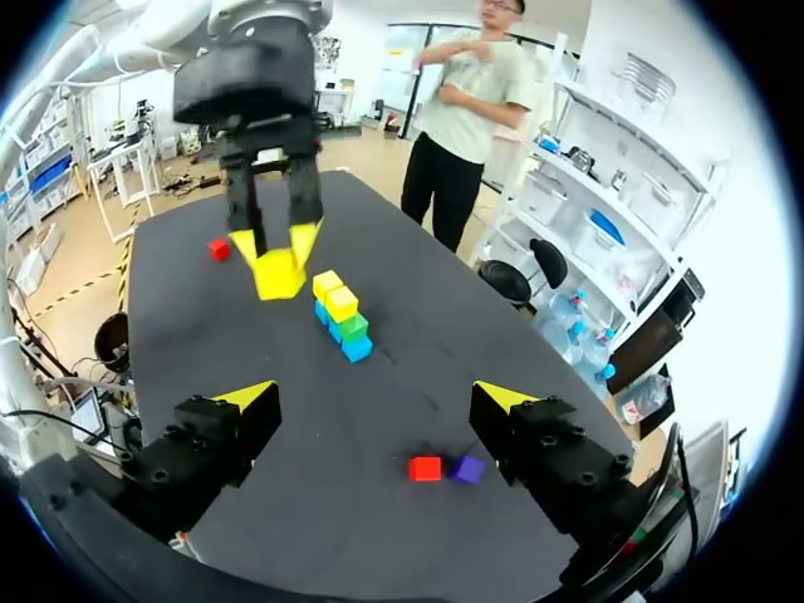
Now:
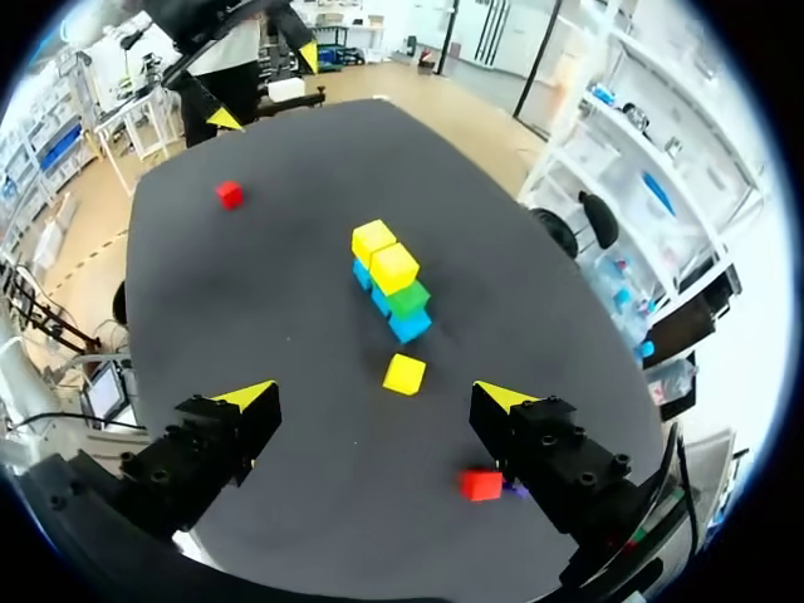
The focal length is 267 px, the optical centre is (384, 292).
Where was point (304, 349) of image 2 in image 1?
[278, 367]
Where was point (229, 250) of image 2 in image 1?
[219, 293]
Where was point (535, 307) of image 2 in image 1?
[466, 335]
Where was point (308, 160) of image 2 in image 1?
[281, 225]
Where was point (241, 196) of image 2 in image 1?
[229, 251]
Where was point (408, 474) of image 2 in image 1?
[361, 463]
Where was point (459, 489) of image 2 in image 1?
[407, 477]
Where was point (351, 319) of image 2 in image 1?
[313, 346]
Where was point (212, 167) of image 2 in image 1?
[203, 225]
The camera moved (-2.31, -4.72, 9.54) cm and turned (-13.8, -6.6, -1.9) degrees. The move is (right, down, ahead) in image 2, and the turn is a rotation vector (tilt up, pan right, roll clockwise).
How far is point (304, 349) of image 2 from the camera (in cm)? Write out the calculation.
Same point in image 1: (278, 367)
Lens distortion: too large to triangulate
Depth by eye ≈ 26.8 cm
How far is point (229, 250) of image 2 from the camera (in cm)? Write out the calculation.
Same point in image 1: (219, 293)
Lens distortion: too large to triangulate
Depth by eye ≈ 31.4 cm
